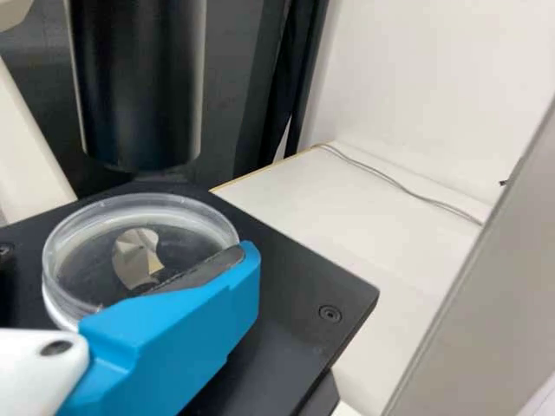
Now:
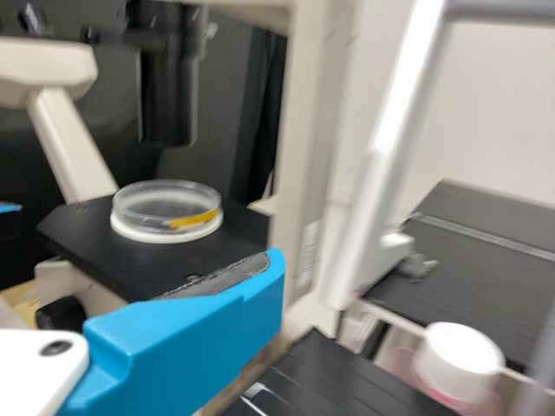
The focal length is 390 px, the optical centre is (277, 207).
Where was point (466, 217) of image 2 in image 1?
out of view
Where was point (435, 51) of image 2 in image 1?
out of view
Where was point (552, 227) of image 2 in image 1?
out of view
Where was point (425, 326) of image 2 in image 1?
out of view
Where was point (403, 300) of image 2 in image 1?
out of view
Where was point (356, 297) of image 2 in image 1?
out of view
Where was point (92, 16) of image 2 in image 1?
out of view
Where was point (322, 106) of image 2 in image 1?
out of view
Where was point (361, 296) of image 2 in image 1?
out of view
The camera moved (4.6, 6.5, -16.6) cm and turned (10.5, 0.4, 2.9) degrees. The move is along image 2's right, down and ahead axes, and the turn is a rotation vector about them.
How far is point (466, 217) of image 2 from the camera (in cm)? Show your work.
Match in image 1: out of view, so can't triangulate
Depth by eye ≈ 56.7 cm
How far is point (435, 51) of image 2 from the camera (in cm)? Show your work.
Match in image 1: out of view, so can't triangulate
Depth by eye ≈ 28.2 cm
